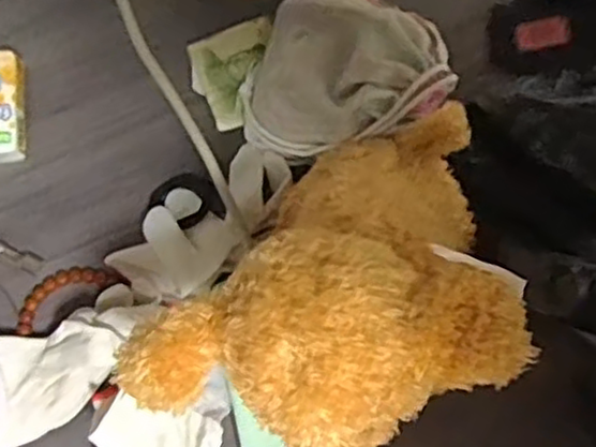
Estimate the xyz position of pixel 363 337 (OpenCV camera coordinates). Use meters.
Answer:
(0.028, 0.048, 0.327)

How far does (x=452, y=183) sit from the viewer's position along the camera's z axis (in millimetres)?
486

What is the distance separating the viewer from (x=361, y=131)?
494mm

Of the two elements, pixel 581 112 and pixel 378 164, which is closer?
pixel 378 164

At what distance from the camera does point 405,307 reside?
13.43 inches

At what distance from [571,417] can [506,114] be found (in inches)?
8.35

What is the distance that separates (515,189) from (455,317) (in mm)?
213

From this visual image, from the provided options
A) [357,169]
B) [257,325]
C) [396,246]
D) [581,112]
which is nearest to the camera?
[257,325]

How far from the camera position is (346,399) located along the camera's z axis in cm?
33.1

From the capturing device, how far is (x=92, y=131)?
1.810ft

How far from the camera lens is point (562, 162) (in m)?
0.507

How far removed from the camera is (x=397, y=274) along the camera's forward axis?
13.92 inches

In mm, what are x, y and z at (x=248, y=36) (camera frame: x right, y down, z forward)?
(-35, -132, 553)

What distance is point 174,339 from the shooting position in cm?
35.7

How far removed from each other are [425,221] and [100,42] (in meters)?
0.284

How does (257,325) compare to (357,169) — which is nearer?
(257,325)

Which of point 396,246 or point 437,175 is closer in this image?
point 396,246

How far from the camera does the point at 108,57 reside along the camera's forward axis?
561 millimetres

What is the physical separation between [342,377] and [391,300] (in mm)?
41

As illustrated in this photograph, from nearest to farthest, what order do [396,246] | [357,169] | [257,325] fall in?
[257,325] < [396,246] < [357,169]

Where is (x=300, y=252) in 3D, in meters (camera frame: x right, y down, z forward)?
(0.001, 0.013, 0.354)

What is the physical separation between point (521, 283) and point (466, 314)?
3.2cm

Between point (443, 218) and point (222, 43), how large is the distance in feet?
0.692
